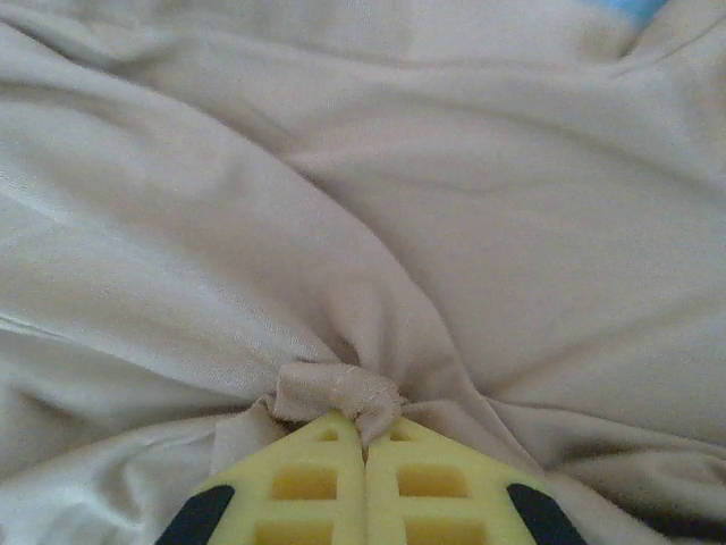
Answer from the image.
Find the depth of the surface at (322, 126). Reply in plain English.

The image puts the surface at (322, 126) at a depth of 4.2 in.

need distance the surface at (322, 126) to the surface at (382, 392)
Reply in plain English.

The vector from the surface at (322, 126) to the surface at (382, 392) has a length of 2.5 in.

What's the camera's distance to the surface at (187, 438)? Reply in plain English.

Relative to the camera, the surface at (187, 438) sits at a depth of 4.4 in.

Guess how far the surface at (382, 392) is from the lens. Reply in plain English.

Seen from the camera, the surface at (382, 392) lies at a depth of 3.5 in.

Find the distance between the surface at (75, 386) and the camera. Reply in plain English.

The z-distance from the camera to the surface at (75, 386) is 4.5 in.

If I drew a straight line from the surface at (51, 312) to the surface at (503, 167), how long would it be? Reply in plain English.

From the surface at (51, 312) to the surface at (503, 167) it is 4.6 in.

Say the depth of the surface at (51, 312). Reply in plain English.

The image puts the surface at (51, 312) at a depth of 4.4 in.

